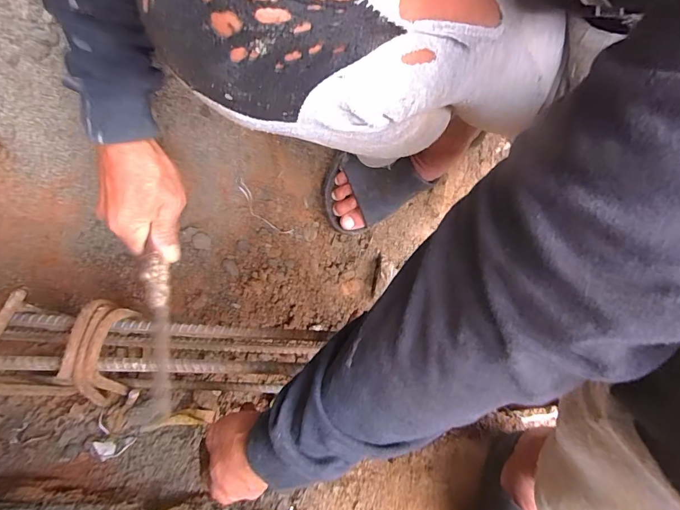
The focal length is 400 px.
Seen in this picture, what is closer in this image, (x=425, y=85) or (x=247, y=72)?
(x=247, y=72)

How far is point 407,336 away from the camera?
188 millimetres

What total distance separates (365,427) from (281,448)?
0.07 meters

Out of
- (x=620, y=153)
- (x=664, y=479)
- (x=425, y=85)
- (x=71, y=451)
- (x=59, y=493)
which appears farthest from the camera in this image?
(x=71, y=451)

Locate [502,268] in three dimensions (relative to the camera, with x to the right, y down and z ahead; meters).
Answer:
(0.059, 0.005, 0.146)

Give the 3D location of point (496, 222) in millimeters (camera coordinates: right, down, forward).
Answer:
(58, -12, 151)

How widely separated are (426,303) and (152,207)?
0.29 m

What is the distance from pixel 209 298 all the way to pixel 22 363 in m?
0.24

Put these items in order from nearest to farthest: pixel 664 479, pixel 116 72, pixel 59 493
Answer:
pixel 664 479
pixel 116 72
pixel 59 493

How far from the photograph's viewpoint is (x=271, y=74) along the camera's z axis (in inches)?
6.73

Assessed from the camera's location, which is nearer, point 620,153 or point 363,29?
point 620,153

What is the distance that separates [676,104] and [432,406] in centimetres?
13.9

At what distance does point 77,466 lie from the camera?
1.547ft

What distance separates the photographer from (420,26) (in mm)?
180

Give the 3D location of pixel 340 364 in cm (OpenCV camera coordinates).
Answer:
(0.0, 6.3, 23.0)

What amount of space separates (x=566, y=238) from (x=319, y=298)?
1.567ft

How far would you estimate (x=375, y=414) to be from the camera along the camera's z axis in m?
0.21

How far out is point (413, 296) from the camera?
0.19 metres

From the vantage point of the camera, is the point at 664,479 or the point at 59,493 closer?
the point at 664,479

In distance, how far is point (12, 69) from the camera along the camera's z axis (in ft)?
1.47

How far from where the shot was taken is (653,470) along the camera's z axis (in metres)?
0.16

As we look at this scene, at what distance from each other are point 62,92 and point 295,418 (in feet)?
1.56

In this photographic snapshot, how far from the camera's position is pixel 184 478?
0.47 meters
